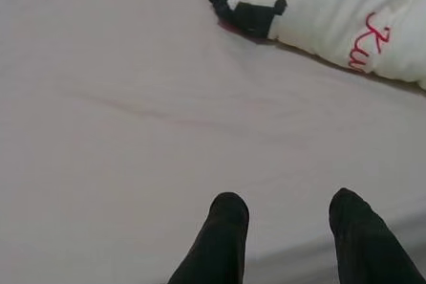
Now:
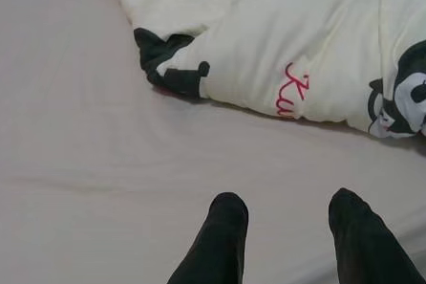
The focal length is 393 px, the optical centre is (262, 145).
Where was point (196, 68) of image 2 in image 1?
[271, 5]
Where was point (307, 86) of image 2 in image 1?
[386, 39]
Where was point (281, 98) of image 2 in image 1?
[356, 49]
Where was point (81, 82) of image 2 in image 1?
[144, 7]
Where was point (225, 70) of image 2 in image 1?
[302, 11]
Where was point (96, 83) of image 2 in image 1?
[159, 10]
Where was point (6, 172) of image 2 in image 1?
[65, 85]
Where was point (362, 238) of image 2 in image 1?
on the gripper
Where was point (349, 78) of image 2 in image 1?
out of view
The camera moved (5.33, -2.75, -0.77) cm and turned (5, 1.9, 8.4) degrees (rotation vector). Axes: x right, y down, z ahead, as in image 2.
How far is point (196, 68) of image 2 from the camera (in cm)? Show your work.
Match in image 1: (271, 5)
Lens distortion: small
Without the rotation = (271, 5) rotated by (-5, -1.9, -8.4) degrees = (240, 44)
Shift in x = 240 - 196 = 44 px
Pixels from centre = 240 - 262 = -22 px
Depth = (focal length * move right - pixels from centre * move ahead) / shift = (393 * 5.33 - (-22) * (-0.77)) / 44 = (2094.69 - 16.94) / 44 = 2077.75 / 44 = 47.2 cm
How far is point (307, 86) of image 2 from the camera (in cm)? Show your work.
Match in image 1: (386, 39)
Lens distortion: small
Without the rotation = (386, 39) rotated by (-5, -1.9, -8.4) degrees = (356, 60)
Shift in x = 356 - 307 = 49 px
Pixels from centre = 356 - 262 = 94 px
Depth = (focal length * move right - pixels from centre * move ahead) / shift = (393 * 5.33 - 94 * (-0.77)) / 49 = (2094.69 - (-72.38)) / 49 = 2167.07 / 49 = 44.2 cm
